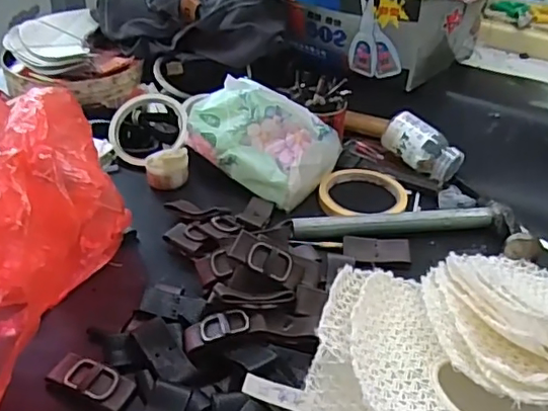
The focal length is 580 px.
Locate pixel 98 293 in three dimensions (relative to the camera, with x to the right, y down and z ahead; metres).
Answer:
(-0.150, 0.075, 0.497)

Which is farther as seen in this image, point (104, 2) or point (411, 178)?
point (104, 2)

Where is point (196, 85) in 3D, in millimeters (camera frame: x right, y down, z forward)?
(-98, -152, 734)

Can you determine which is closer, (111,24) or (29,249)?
(29,249)

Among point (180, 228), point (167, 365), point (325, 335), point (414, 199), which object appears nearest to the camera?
point (325, 335)

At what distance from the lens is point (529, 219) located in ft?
2.058

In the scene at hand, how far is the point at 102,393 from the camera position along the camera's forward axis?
1.334 ft

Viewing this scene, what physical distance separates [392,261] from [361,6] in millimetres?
298

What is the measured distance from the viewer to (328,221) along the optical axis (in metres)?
0.562

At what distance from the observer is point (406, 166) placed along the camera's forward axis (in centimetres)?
67.9

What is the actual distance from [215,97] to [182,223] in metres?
0.149

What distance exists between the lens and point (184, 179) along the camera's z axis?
0.629 meters

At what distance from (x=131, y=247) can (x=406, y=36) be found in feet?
1.254

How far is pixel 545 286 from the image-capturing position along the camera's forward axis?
1.699ft

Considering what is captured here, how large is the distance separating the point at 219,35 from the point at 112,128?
0.561ft

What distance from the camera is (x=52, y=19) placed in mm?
796

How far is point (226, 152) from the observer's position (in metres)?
0.619

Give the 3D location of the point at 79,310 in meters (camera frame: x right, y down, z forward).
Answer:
(-0.162, 0.087, 0.483)

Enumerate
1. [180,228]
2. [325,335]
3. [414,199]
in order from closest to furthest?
[325,335] < [180,228] < [414,199]

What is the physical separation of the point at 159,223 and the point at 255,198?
0.102 metres

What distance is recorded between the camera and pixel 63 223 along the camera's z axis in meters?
0.379

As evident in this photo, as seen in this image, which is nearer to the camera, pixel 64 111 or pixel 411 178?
pixel 64 111

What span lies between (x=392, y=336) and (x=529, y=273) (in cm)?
21.5
